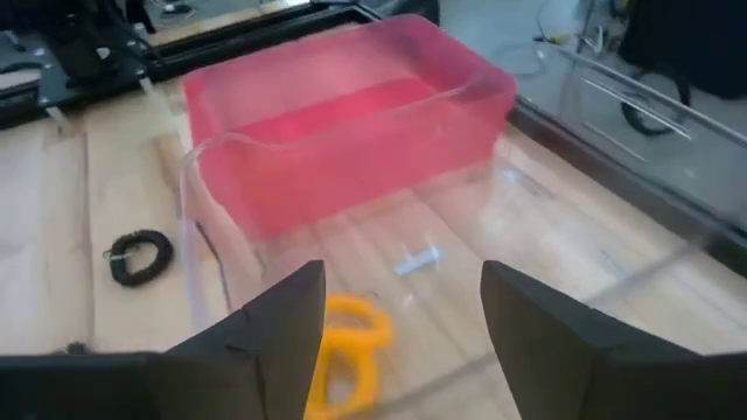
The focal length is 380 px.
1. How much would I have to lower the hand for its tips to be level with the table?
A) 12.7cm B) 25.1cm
A) 12.7cm
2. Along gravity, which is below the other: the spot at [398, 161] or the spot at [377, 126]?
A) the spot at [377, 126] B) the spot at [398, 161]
B) the spot at [398, 161]
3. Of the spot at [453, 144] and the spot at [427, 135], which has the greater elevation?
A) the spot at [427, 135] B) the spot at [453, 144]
A) the spot at [427, 135]
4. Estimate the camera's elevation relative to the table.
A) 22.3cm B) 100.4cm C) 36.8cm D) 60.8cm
A) 22.3cm
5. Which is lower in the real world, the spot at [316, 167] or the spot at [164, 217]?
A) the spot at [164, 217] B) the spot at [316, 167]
A) the spot at [164, 217]
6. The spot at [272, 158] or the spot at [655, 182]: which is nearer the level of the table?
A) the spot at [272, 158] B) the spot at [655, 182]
B) the spot at [655, 182]
